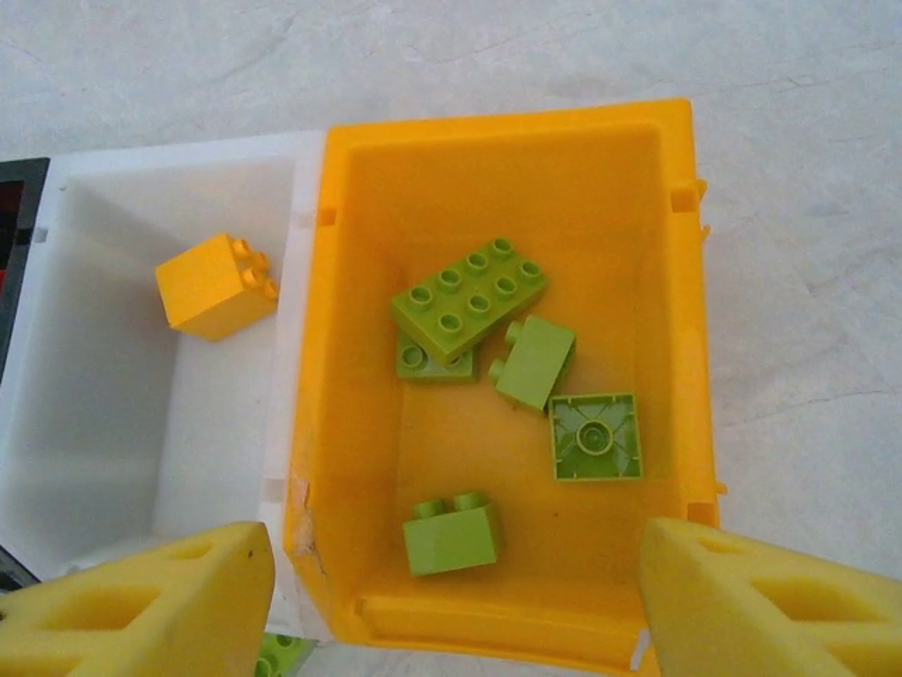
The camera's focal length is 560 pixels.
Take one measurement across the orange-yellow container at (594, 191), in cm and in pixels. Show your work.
Physical size ≈ 11.9 cm
Edge pixels: (300, 386), (708, 386)
Apparent size = 708 - 300 = 408 px
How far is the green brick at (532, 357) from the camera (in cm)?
20.8
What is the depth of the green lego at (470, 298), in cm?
22.4
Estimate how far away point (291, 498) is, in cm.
16.7
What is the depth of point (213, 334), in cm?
26.5
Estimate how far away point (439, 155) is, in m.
0.19
